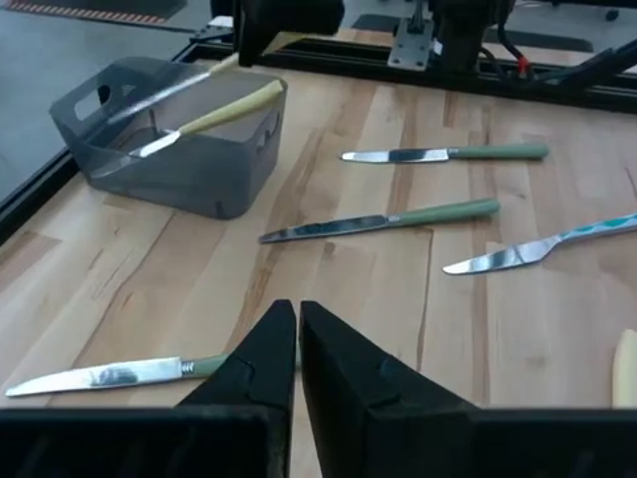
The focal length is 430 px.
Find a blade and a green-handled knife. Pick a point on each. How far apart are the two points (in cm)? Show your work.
Blade: at (125, 373), depth: about 28.8 cm
Green-handled knife: at (479, 207), depth: about 38.5 cm
Offset across the image: about 31.3 cm
Depth offset = 38.5 - 28.8 = 9.7 cm
Distance = sqrt(offset across the image^2 + depth offset^2) = sqrt(31.3^2 + 9.7^2) = 32.8 cm
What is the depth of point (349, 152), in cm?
46.7
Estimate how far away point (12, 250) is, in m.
0.37
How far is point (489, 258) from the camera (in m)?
0.35
